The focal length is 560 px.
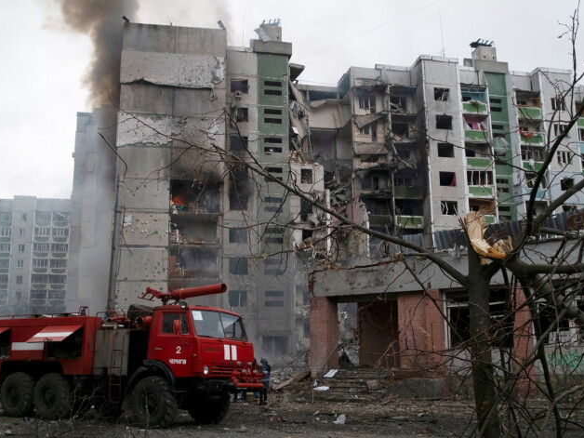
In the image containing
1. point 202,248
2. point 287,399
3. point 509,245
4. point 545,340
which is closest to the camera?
point 545,340

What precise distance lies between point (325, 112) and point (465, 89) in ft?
41.2

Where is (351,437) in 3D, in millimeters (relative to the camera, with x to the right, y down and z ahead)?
(1128, 4109, 10568)

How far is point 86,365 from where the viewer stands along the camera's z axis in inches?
499

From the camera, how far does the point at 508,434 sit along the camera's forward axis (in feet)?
11.9

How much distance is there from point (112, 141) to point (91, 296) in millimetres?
13020

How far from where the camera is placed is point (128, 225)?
4236 cm

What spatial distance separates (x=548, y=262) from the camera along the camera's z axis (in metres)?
3.78

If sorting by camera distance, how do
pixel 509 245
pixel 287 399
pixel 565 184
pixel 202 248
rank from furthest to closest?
1. pixel 202 248
2. pixel 287 399
3. pixel 565 184
4. pixel 509 245

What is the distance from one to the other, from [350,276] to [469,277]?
1694cm

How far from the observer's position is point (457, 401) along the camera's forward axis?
16.4m

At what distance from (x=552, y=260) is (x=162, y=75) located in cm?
4515

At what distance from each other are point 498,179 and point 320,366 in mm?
34418

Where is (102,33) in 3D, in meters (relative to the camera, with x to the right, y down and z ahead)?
(-16.20, -15.92, 48.15)

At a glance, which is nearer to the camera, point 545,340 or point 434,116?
point 545,340

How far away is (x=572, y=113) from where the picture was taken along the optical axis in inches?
141

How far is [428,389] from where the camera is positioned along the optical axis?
17431 millimetres

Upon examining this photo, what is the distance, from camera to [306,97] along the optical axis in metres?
53.6

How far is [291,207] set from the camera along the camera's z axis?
1761 inches

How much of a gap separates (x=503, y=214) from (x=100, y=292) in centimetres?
3489

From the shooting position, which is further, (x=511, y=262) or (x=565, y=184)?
(x=565, y=184)

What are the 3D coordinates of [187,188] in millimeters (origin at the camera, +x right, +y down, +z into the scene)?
(-8352, -2449, 44889)

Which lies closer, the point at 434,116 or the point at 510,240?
the point at 510,240
